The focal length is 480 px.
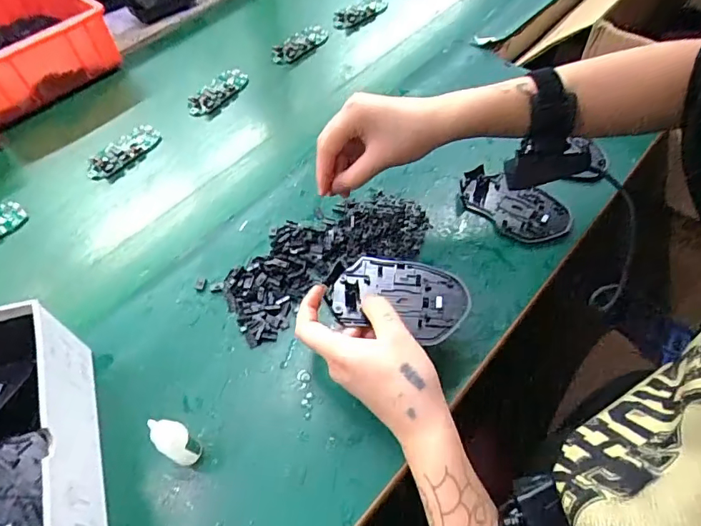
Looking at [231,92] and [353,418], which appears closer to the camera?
[353,418]

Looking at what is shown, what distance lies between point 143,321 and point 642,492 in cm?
41.3

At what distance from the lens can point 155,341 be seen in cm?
44.1

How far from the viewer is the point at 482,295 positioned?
45.4cm

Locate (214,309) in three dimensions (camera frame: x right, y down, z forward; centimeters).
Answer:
(-13.0, 4.4, 45.6)

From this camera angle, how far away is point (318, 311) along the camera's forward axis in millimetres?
394

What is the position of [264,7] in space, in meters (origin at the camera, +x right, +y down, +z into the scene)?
(-0.150, -0.444, 0.835)

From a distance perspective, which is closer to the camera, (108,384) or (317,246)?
(108,384)

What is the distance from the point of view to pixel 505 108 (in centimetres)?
40.7

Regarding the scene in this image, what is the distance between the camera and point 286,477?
372 mm

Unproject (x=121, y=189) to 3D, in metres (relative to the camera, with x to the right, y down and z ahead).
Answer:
(-0.282, -0.090, 0.592)

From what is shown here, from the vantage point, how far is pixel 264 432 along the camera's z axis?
0.392 m

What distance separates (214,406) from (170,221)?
222mm

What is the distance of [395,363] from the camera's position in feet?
1.121

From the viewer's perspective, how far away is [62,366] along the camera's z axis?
1.228 feet

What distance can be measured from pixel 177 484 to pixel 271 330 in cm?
14.3

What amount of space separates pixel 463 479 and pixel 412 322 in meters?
0.120

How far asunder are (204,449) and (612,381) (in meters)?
0.447

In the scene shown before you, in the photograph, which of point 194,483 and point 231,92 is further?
point 231,92

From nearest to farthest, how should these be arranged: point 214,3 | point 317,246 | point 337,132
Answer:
point 337,132 → point 317,246 → point 214,3

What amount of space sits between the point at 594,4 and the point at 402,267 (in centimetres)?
71.9

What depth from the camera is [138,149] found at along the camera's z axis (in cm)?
60.4

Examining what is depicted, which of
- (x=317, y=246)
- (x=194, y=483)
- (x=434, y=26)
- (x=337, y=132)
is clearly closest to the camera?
(x=194, y=483)
